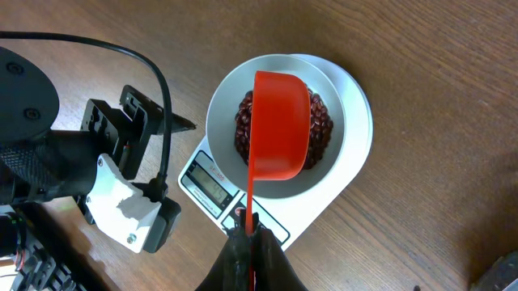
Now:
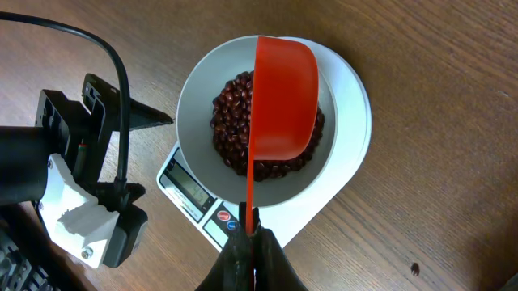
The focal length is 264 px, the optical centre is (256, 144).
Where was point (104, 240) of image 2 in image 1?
[148, 227]
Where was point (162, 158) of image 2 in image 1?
[182, 160]
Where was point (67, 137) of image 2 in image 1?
[116, 139]
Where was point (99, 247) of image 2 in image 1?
[143, 233]
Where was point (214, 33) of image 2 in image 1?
[232, 49]
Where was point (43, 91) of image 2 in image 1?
[90, 100]
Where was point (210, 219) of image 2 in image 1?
[228, 215]
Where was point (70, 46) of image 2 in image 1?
[96, 59]
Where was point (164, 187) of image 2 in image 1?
[185, 187]
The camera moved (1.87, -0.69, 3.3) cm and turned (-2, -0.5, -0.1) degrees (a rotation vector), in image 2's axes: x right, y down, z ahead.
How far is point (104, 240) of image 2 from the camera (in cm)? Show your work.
In image 1: (148, 227)
Lens distortion: small
Without the rotation = (148, 227) rotated by (2, 0.5, 0.1) degrees = (152, 217)
Disparity in x = 152 − 104 = 48 px
Pixels from centre = 152 − 256 = -104 px
Depth = (focal length × move right − pixels from centre × move ahead) / disparity = (264 × 1.87 − (-104) × 3.3) / 48 = (493.68 − (-343.2)) / 48 = 836.88 / 48 = 17.4 cm
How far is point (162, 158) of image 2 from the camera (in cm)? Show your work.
In image 1: (182, 160)
Lens distortion: small
Without the rotation = (182, 160) rotated by (2, 0.5, 0.1) degrees = (185, 151)
Disparity in x = 185 − 162 = 23 px
Pixels from centre = 185 − 256 = -71 px
Depth = (focal length × move right − pixels from centre × move ahead) / disparity = (264 × 1.87 − (-71) × 3.3) / 23 = (493.68 − (-234.3)) / 23 = 727.98 / 23 = 31.7 cm
